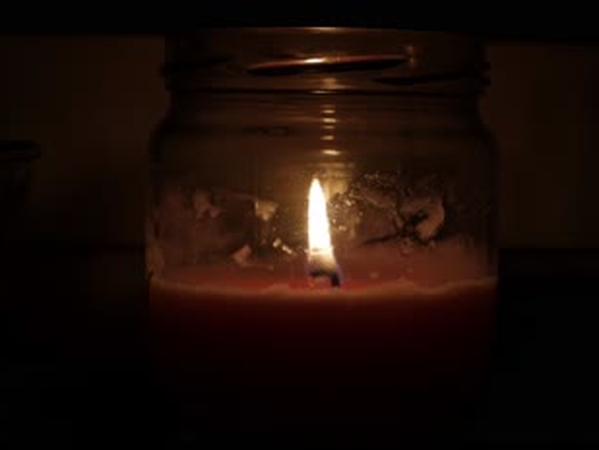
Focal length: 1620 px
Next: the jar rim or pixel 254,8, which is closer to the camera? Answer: The jar rim
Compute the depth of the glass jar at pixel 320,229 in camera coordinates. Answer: 37 cm
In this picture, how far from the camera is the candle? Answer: 35 cm
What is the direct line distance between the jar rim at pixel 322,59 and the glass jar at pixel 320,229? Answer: 4 cm
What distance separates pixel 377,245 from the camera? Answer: 38 cm
